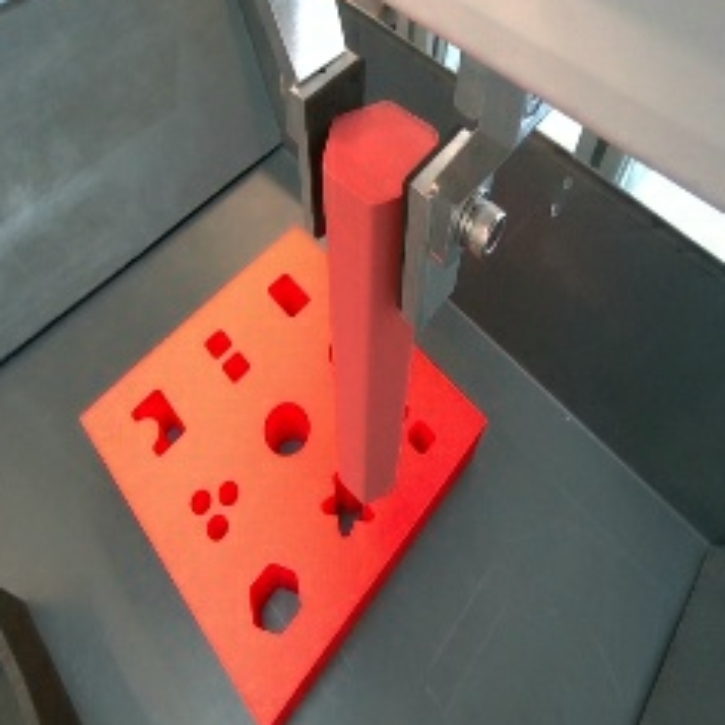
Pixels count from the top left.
What's the distance from my viewpoint to the spot at (x=16, y=236)? ~435 mm.
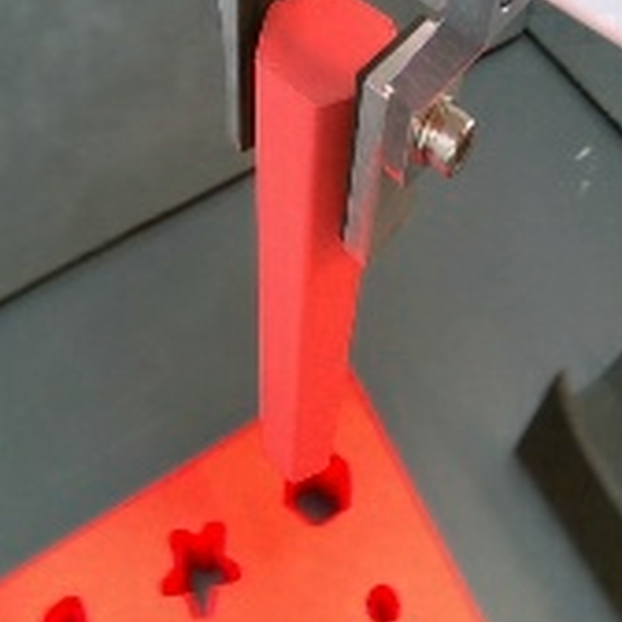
What's the distance from my viewpoint to the spot at (x=35, y=472)? ~364 mm.
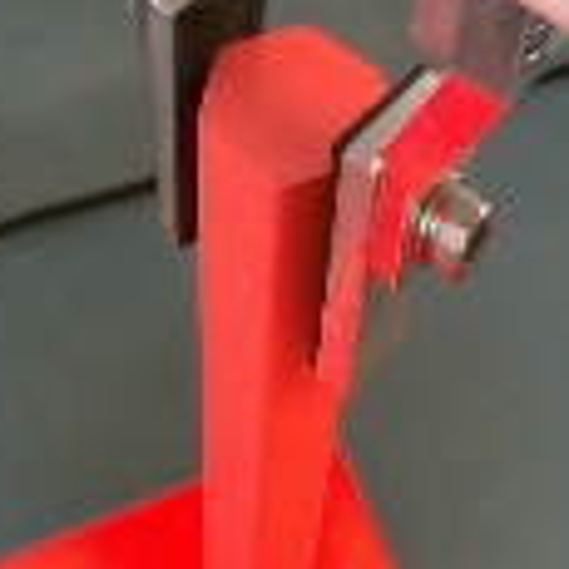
What's the distance from my viewpoint to the spot at (x=71, y=383)? ~335 mm.
